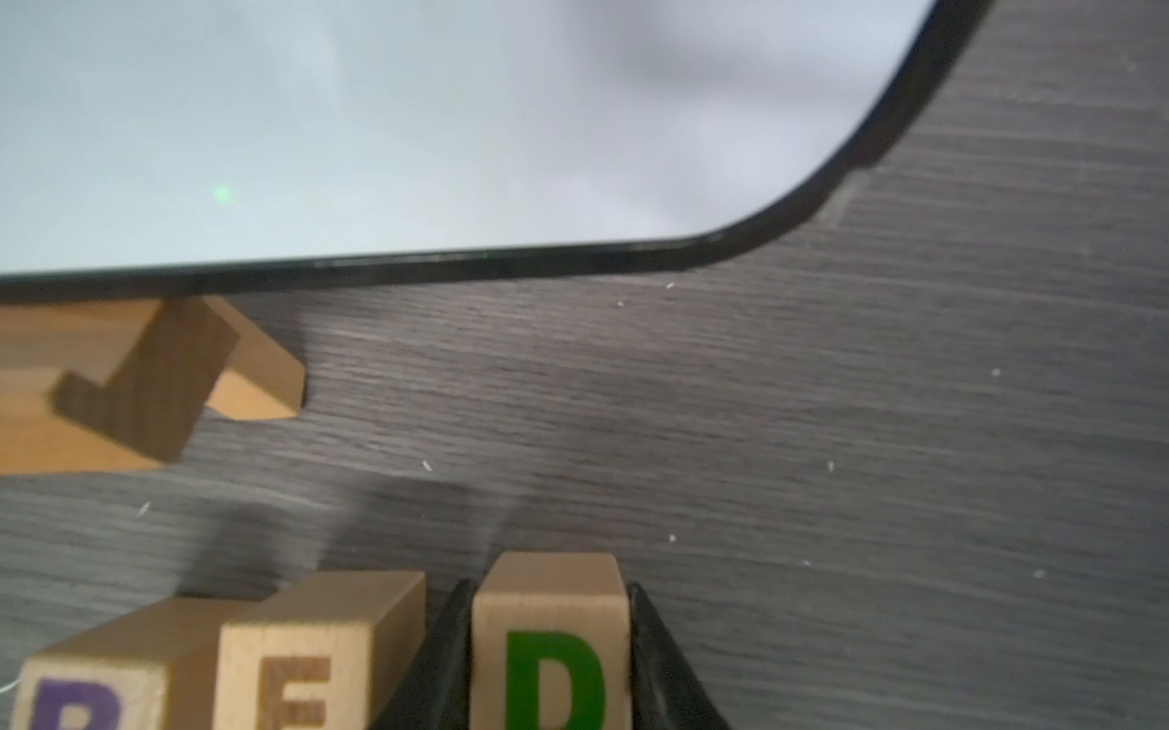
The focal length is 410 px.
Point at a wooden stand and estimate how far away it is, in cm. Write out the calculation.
Pixel: (111, 371)
Opposite edges: (146, 300), (154, 466)
Span in the image = √((154 − 146)² + (466 − 300)²) = 166 px
Real span ≈ 2.5 cm
Depth = focal length × real span ÷ span in the image = 410 × 2.5 ÷ 166 = 6.2 cm
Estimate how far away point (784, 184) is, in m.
0.056
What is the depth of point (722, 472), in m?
0.106
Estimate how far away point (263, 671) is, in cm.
7.8
